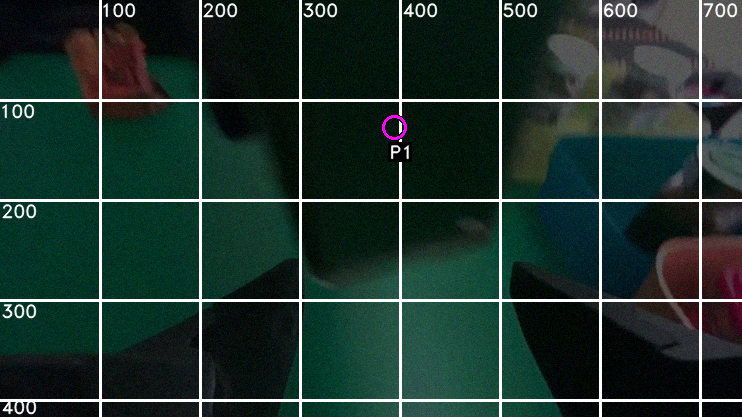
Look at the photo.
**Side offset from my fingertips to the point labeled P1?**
That's 0.3 inches left.

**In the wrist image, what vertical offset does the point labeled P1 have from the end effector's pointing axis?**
Roughly 1.9 inches up.

